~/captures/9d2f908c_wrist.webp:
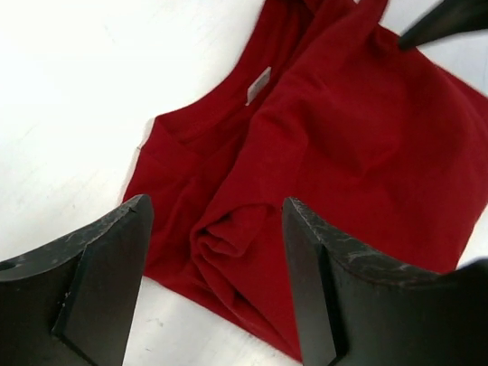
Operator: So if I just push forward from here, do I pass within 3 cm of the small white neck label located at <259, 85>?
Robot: no
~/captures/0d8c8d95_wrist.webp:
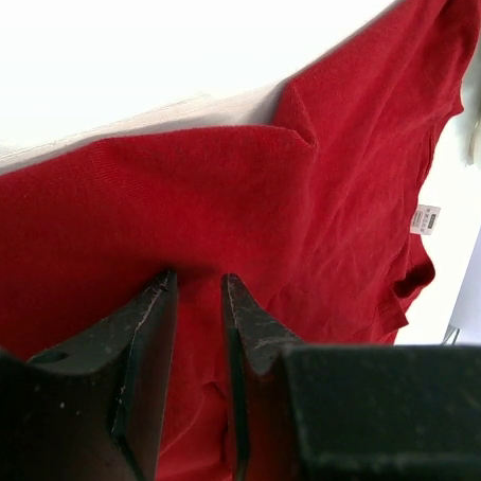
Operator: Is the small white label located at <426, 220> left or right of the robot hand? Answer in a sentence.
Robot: The side of the gripper that the small white label located at <426, 220> is on is the right.
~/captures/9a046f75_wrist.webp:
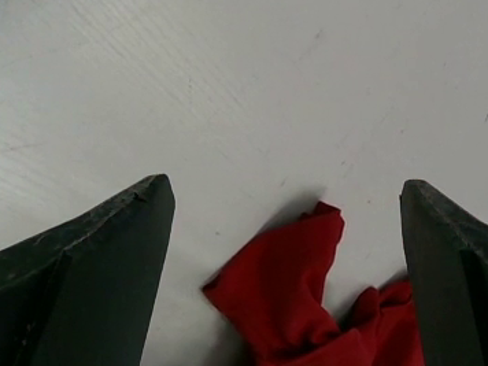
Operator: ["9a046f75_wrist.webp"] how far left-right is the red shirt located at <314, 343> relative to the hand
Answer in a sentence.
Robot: To be in line with the red shirt located at <314, 343>, the fingertips should slide 1.3 cm to the right.
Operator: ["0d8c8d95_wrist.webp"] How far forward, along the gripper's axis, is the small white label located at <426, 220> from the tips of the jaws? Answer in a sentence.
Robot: The along-axis distance from the fingertips to the small white label located at <426, 220> works out to 16.2 cm.
